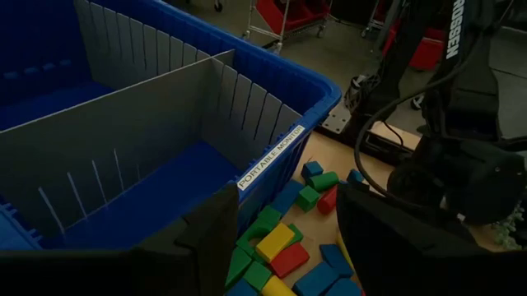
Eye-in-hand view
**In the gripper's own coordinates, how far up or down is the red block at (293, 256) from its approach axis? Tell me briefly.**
It's 23.0 cm down in the gripper's frame.

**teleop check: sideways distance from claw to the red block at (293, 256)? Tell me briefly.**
Roughly 3.1 cm to the right.

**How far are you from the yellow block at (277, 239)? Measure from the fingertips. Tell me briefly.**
It's 31.3 cm.

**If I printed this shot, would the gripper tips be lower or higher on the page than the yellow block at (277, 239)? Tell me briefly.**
The gripper tips are higher in the shot.

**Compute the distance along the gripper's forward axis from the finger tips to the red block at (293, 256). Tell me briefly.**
Close to 22.4 cm.

